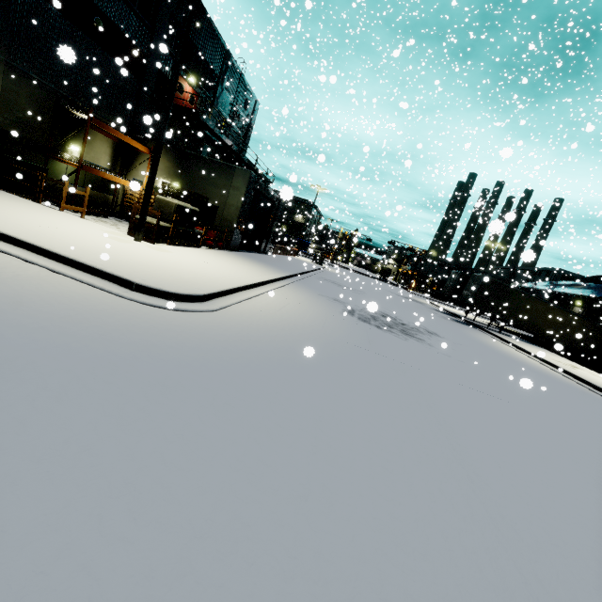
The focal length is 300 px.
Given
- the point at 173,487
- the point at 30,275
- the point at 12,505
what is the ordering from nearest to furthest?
the point at 12,505 → the point at 173,487 → the point at 30,275

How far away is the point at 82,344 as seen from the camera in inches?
148

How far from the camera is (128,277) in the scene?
618cm

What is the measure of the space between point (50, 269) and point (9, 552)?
19.0 ft

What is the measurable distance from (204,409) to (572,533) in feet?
13.9

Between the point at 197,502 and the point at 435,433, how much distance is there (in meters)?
3.64

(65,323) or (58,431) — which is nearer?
(58,431)

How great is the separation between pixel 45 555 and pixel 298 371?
3.72 meters

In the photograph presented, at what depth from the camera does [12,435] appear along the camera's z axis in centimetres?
226

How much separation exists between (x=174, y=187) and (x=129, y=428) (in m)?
18.0

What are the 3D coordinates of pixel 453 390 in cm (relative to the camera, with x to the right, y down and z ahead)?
(351, 206, 691)

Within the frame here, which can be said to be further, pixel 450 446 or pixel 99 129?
pixel 99 129

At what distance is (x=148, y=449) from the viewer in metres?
2.54

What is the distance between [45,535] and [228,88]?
33.0 m

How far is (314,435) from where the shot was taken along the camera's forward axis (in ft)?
11.4

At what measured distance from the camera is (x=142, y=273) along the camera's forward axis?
692 centimetres

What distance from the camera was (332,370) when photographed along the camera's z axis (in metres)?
5.66

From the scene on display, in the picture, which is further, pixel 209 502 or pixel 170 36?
pixel 170 36

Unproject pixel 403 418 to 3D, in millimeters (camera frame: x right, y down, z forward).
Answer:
(1581, 1815, 4664)

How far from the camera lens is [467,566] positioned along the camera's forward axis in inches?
96.2

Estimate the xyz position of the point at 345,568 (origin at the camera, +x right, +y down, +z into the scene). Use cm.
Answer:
(31, 186, 210)

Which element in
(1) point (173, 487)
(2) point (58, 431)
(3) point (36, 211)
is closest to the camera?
(1) point (173, 487)

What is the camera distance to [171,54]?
19703mm
